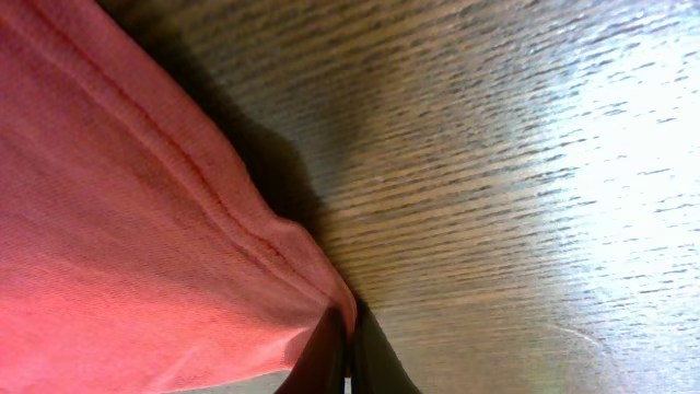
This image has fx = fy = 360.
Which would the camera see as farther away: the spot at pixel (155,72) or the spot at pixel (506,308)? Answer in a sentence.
The spot at pixel (506,308) is more distant.
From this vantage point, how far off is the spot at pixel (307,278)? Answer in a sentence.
The camera is 8.6 cm from the spot at pixel (307,278).
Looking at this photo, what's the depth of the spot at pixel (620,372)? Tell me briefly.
About 10.0 cm.
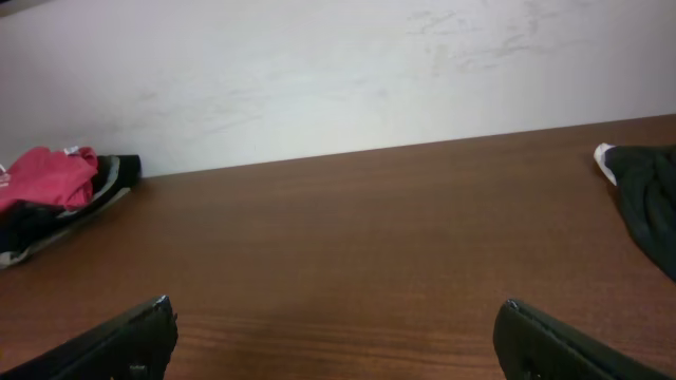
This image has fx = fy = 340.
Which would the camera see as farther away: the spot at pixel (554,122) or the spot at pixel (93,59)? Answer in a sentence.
The spot at pixel (93,59) is more distant.
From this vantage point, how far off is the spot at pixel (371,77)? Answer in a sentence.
The camera is 57.4 cm from the spot at pixel (371,77).
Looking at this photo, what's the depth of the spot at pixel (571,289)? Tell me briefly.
About 28.9 cm.
